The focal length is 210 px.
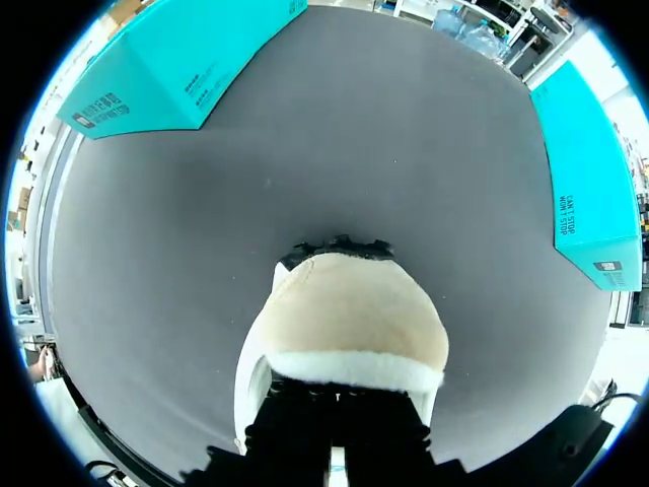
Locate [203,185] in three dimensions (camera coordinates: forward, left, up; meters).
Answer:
(0.148, 0.115, 0.055)

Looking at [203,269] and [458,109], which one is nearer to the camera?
[203,269]

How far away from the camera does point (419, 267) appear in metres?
0.153

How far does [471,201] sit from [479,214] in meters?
0.014

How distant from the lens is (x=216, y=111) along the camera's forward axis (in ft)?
0.501

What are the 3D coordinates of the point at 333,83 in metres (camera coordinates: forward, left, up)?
(0.159, 0.006, 0.160)

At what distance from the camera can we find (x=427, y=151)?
15.9 cm

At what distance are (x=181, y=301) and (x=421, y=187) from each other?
0.223 meters

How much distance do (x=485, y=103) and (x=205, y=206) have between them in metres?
0.325

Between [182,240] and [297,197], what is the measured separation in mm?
107

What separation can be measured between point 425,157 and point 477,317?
147 mm

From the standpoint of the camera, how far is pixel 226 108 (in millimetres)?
153

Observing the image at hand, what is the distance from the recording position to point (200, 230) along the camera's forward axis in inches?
5.76

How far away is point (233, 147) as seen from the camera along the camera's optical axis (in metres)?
0.151

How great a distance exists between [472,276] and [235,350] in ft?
0.671

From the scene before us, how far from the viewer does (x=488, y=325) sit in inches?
6.08

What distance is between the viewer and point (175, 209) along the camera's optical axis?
0.146 metres

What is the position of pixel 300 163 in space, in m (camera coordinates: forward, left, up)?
(0.153, 0.029, 0.066)

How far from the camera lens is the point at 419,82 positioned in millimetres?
165

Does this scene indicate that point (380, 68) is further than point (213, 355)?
Yes
